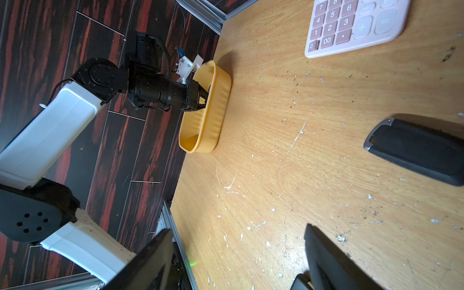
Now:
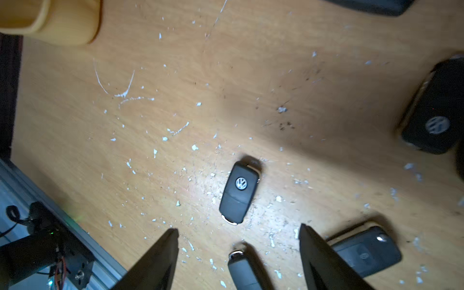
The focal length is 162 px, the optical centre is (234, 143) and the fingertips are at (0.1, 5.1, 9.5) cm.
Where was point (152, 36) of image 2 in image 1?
[248, 155]
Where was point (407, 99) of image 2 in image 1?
out of view
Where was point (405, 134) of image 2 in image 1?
out of view
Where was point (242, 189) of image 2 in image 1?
out of view
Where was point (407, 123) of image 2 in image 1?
out of view
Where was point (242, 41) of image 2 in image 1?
[306, 171]
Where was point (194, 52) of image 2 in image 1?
[272, 171]
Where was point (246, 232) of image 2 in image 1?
out of view
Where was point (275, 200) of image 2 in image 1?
out of view
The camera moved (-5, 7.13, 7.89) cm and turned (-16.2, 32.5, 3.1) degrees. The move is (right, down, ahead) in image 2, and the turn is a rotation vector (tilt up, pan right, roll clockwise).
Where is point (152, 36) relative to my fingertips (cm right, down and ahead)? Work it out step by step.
Match in image 1: (248, 155)
Lens distortion: small, but non-square pixels can throw off triangulation
Depth ~ 22.8 cm
Right of the camera ~ -11.6 cm
Down from the camera ~ -14.0 cm
Offset = (right, down, depth) - fingertips = (-11.6, -14.0, 22.8) - (0.1, 5.1, 9.5) = (-11.7, -19.1, 13.3) cm
Is that point where the fingertips would close? no
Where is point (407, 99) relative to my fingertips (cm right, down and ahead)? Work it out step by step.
Match in image 1: out of view, so can't triangulate
Depth ~ 13.8 cm
Right of the camera ~ 14.7 cm
Down from the camera ~ -3.5 cm
Offset = (right, down, depth) - fingertips = (14.7, -3.5, 13.8) - (0.1, 5.1, 9.5) = (14.6, -8.6, 4.3) cm
Is that point where the fingertips would close? no
